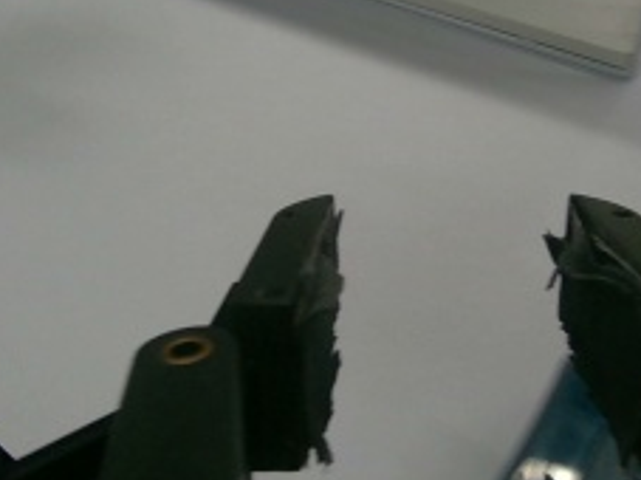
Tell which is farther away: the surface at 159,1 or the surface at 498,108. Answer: The surface at 159,1.
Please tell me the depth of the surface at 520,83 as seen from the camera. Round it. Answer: 12 inches.
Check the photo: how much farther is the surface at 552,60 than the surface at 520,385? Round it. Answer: 4 inches.
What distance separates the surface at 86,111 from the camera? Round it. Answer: 14 inches.
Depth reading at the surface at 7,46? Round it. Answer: 16 inches.
